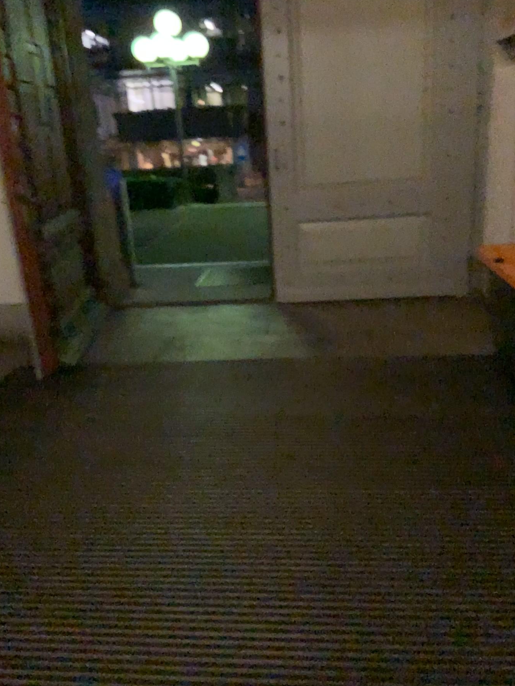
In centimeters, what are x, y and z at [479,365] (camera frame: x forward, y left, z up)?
(361, -130, -13)

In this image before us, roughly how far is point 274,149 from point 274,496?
2979mm

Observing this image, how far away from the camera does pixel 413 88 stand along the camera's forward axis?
4.37 metres

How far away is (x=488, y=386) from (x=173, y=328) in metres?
2.32

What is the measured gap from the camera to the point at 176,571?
2.15 meters

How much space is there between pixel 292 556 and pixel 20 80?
9.39 feet

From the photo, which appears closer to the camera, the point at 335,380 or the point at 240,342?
the point at 335,380

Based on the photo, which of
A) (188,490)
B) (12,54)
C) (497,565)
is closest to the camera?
(497,565)

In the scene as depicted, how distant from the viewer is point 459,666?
1.71 metres

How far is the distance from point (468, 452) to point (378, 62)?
2946 millimetres

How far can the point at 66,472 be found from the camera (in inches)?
111

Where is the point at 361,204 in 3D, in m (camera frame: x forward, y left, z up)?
(4.68, -0.79, 1.05)

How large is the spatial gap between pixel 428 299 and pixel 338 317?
29.8 inches

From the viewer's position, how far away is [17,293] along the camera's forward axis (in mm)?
4556

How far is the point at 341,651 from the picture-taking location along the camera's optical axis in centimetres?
178

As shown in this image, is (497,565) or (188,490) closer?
(497,565)

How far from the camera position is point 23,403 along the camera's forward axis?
11.7ft

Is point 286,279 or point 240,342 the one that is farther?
point 286,279

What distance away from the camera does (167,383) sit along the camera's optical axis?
12.1ft

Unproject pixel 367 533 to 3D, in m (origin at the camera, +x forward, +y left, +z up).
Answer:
(2.27, -0.40, -0.69)

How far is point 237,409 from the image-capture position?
10.8 feet

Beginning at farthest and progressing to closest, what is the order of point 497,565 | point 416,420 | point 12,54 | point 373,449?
point 12,54 > point 416,420 > point 373,449 > point 497,565

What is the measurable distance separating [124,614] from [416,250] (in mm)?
3585
